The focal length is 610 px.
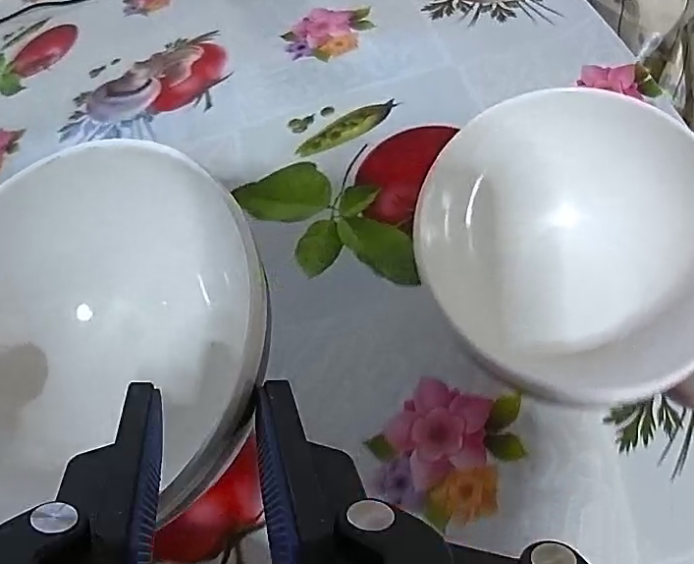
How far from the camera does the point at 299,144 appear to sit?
0.986ft

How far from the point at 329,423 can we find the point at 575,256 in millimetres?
110

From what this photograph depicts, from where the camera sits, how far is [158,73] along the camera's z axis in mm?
363

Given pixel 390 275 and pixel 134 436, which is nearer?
pixel 134 436

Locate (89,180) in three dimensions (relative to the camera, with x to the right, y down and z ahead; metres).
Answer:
(-0.072, -0.029, 0.158)

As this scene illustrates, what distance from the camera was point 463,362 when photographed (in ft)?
0.743

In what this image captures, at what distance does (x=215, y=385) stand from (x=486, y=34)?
25.9 cm

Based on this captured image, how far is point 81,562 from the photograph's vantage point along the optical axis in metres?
0.070

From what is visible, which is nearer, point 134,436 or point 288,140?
point 134,436

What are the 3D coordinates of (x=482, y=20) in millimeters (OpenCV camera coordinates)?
(85, -147, 321)

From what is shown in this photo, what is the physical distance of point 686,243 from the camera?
0.188 metres

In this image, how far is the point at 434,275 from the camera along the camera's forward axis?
0.180 m

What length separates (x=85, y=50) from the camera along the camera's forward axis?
406 millimetres

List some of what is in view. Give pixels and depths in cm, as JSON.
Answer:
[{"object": "smaller white bowl", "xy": [575, 225], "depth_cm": 21.4}]

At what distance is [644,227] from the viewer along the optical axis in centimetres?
20.2

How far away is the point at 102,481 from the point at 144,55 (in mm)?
365

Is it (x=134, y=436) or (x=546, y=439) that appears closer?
(x=134, y=436)

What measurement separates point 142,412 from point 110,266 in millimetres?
76
